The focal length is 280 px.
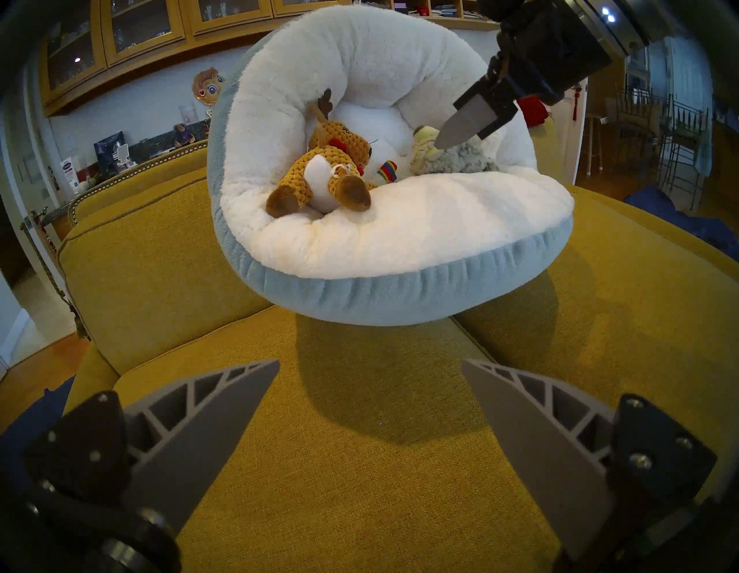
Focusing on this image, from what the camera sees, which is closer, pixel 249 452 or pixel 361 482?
pixel 361 482

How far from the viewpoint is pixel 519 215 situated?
25.9 centimetres

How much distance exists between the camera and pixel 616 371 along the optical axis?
28.5 cm

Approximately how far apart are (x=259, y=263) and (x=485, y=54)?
284.2 cm

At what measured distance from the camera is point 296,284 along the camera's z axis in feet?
0.70

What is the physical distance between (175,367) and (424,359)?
386 millimetres

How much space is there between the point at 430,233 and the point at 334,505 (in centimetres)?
24.7

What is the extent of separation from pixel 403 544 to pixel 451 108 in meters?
0.56

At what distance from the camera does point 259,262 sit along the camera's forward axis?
219mm

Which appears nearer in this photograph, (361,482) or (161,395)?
(161,395)

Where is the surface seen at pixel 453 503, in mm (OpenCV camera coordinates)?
(71, 182, 213)

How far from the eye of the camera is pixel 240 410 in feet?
0.28

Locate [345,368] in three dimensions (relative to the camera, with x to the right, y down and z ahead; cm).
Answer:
(-2.9, 9.8, 33.9)

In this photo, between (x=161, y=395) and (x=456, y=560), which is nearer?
(x=161, y=395)

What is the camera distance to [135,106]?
1256 mm

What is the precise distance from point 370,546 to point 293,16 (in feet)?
6.36

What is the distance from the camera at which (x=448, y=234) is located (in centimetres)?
22.7

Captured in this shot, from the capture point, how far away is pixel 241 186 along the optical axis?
9.75 inches

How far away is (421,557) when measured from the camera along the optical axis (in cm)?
18.2

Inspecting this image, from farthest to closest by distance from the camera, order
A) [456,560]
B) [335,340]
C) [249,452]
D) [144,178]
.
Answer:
[144,178] → [335,340] → [249,452] → [456,560]

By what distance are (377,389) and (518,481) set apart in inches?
6.42

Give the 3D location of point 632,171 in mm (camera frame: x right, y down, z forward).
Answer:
(2974, -1311, 2608)

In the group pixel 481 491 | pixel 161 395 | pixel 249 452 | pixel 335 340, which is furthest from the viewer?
pixel 335 340
